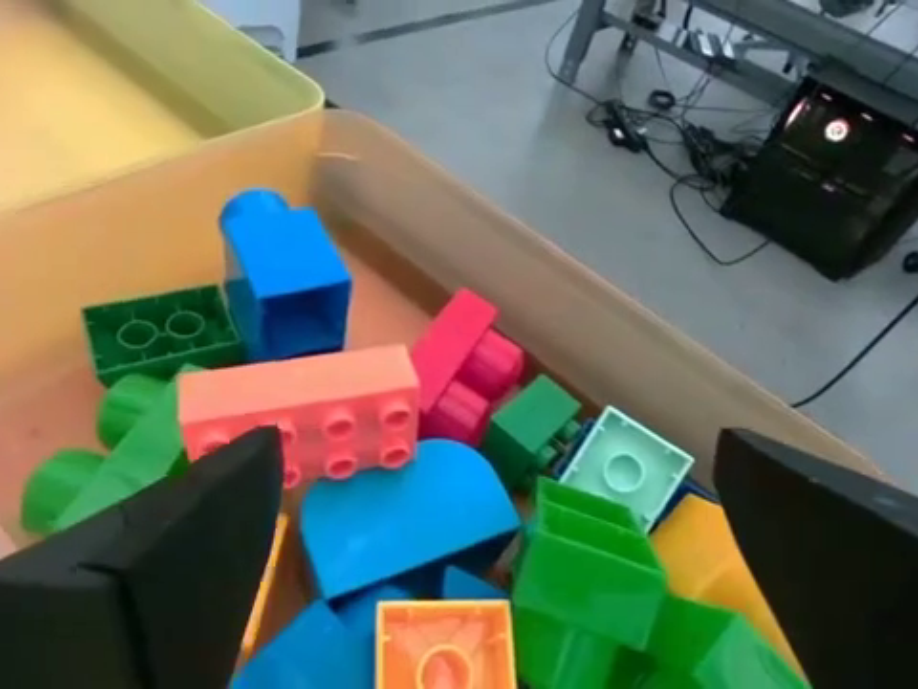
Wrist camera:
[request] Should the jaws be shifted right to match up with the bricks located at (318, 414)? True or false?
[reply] False.
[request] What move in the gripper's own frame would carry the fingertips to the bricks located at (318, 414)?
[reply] Left: 46 mm, down: 21 mm, forward: 55 mm.
